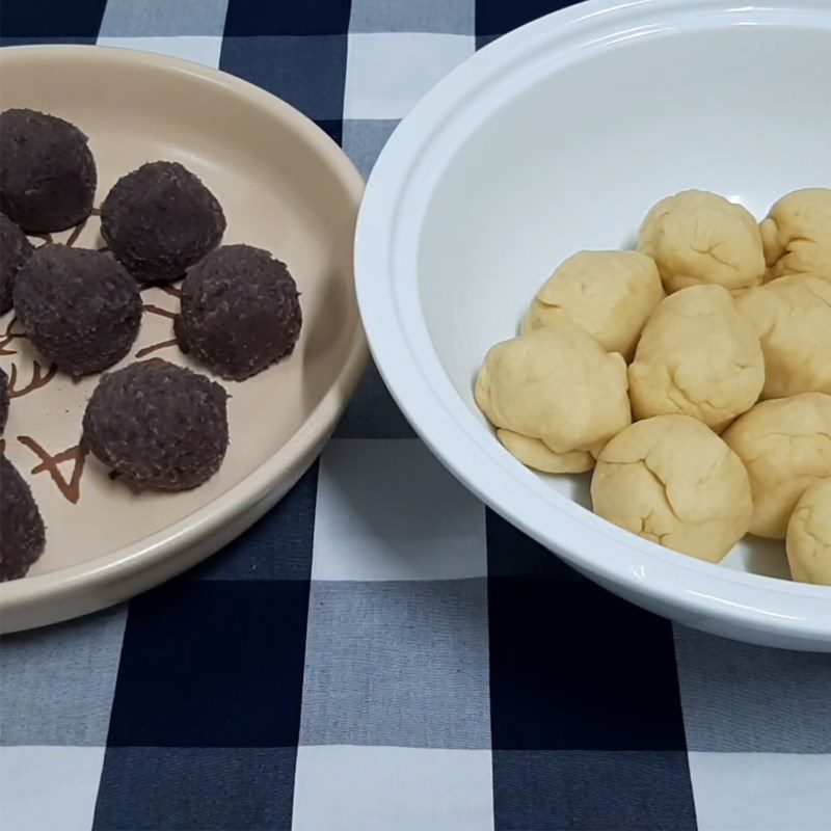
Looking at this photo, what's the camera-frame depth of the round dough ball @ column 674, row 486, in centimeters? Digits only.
40.1
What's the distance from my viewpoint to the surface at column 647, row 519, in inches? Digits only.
15.8
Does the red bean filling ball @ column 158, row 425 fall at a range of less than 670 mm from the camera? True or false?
true
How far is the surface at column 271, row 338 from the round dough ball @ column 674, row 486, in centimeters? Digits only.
14.8
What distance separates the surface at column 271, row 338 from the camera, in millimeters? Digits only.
484
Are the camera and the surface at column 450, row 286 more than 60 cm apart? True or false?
false
